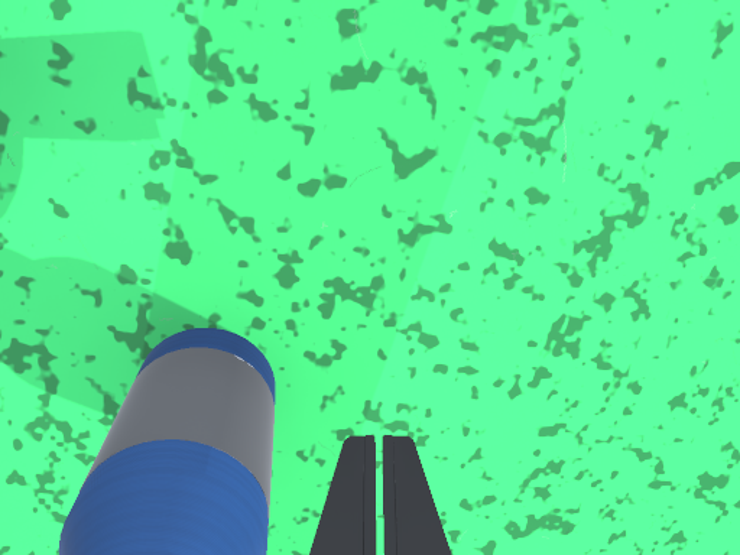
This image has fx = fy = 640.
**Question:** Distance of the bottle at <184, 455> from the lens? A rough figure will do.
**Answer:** Roughly 139 mm

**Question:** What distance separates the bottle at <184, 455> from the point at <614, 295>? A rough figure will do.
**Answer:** Roughly 149 mm

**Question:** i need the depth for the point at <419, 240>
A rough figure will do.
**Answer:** Roughly 202 mm

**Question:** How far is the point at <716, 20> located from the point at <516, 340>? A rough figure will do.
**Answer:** Roughly 115 mm

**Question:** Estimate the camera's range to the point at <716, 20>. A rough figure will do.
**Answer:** Roughly 190 mm

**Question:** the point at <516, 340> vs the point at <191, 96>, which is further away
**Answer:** The point at <516, 340>

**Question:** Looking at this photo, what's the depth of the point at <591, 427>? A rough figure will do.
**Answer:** Roughly 233 mm

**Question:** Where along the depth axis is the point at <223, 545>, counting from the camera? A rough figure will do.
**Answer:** Roughly 130 mm

